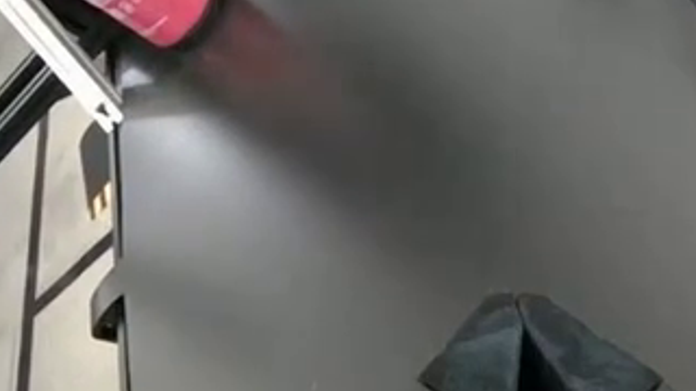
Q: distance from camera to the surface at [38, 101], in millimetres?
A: 649 millimetres
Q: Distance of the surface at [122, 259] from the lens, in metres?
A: 0.447 metres
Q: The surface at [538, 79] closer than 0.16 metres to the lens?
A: No
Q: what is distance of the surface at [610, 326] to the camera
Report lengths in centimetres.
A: 21.8 centimetres
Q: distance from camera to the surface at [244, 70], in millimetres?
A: 444 millimetres
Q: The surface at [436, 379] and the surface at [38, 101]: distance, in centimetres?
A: 64.5 centimetres
